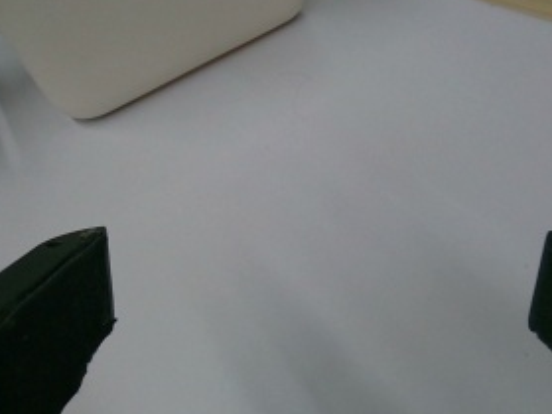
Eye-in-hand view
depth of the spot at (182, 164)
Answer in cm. Approximately 29.4 cm.
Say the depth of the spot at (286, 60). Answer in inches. It's about 14.1 in away.
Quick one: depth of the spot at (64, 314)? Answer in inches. About 2.8 in from the camera.
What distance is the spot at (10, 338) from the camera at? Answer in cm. Approximately 6.0 cm.
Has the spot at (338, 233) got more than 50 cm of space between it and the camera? no
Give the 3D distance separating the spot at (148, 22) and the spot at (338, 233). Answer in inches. Somewhere around 8.3 in.
